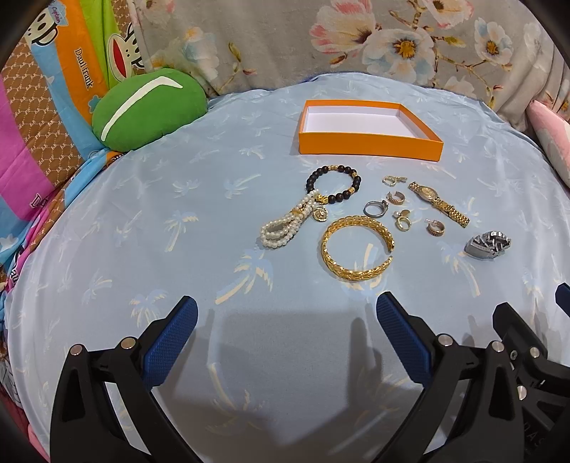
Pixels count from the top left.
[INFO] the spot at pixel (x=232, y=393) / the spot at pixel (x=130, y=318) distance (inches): 4
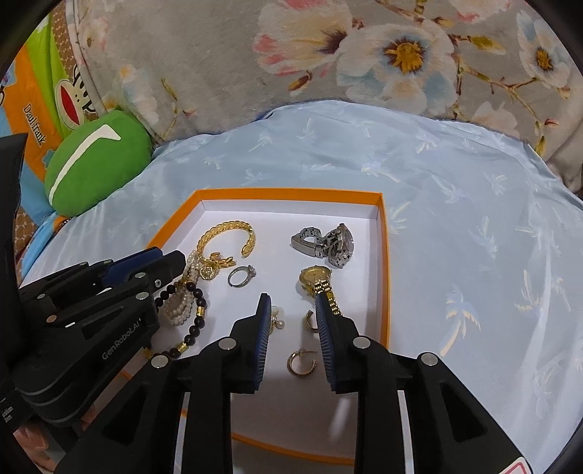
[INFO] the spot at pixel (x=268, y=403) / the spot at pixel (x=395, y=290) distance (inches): 5
